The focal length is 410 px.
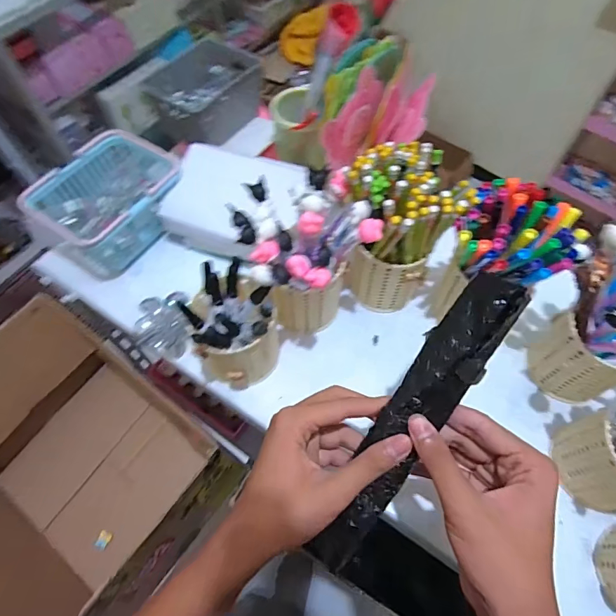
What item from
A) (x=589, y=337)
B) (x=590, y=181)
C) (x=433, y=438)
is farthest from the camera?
(x=590, y=181)

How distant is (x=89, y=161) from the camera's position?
530 mm

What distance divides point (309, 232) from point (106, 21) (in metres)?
1.25

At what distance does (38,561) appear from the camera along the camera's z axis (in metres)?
0.65

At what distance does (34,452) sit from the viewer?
80.1cm

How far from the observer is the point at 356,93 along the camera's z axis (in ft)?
1.36

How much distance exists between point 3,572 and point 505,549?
71.5cm

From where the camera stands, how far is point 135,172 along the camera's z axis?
56.3cm

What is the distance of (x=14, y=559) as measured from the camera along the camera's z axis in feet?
2.04

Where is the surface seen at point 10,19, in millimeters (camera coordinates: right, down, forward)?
(-700, -677, 970)

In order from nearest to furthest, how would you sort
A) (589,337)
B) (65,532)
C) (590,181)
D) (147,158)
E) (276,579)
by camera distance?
(589,337)
(147,158)
(65,532)
(276,579)
(590,181)

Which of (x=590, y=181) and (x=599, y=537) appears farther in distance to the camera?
(x=590, y=181)

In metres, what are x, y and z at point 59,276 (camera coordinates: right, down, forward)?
(-0.320, -0.041, 0.530)

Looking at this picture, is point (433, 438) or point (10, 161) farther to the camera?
point (10, 161)

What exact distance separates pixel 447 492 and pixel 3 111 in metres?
1.80

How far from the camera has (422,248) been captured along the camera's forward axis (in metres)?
0.40

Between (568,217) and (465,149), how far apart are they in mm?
1664

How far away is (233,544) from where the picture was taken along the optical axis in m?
0.28

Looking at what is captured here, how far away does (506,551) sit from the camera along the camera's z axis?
255mm

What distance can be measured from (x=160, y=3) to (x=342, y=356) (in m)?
1.35

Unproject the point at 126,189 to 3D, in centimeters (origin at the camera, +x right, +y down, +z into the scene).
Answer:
(-24.7, -16.1, 56.1)

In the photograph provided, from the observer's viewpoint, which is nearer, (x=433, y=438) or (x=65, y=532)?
(x=433, y=438)

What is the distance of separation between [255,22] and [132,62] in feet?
2.00
